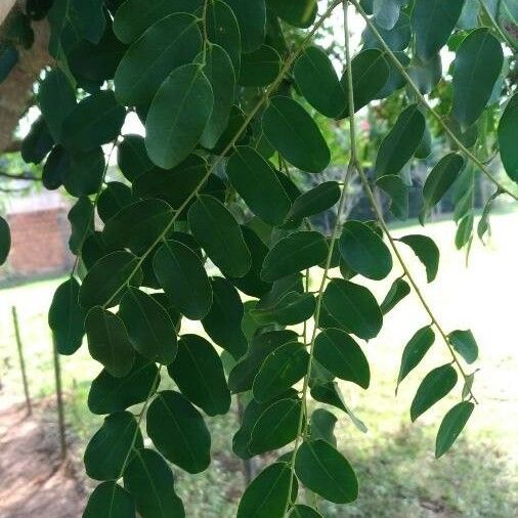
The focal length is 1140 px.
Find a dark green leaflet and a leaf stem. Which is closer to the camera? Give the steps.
Dark green leaflet: pixel (179, 117), depth ≈ 43.1 cm
Leaf stem: pixel (139, 422), depth ≈ 48.0 cm
Comparison: 43.1 < 48.0
Closer to the camera: dark green leaflet
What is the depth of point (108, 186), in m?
0.528
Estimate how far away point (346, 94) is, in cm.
47.2
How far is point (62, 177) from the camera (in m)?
0.537
